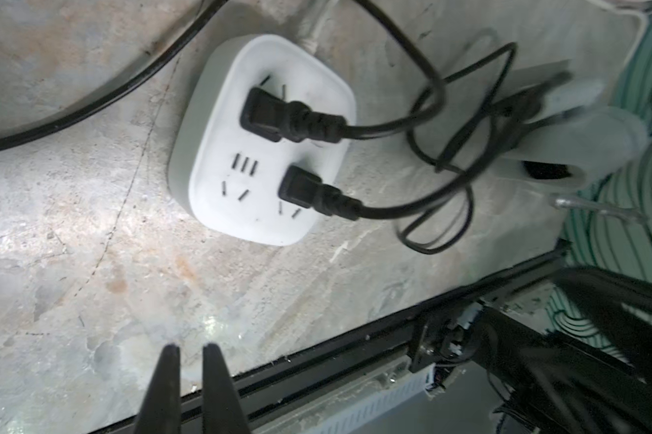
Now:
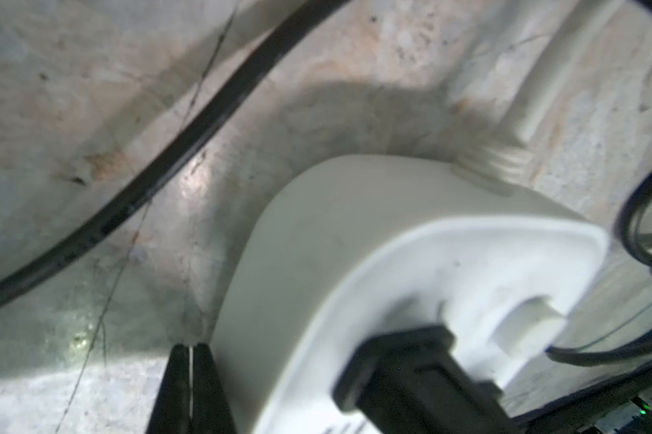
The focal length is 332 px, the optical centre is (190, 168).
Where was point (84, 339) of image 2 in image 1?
[140, 147]
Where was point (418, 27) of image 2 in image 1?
[276, 7]
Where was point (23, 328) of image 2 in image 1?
[115, 131]
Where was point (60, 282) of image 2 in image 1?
[134, 106]
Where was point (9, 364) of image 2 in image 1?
[104, 154]
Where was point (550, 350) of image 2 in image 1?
[402, 236]
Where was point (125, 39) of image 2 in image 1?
out of view
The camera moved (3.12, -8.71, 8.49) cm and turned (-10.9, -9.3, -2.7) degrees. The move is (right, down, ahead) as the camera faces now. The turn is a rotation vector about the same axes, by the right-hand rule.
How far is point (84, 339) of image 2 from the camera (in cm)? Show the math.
In image 1: (140, 147)
Lens distortion: small, but non-square pixels can throw off triangulation
Estimated depth ≈ 8.8 cm
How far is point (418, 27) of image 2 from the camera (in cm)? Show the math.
In image 1: (276, 7)
Lens distortion: small, but non-square pixels can throw off triangulation
Estimated depth ≈ 7.5 cm
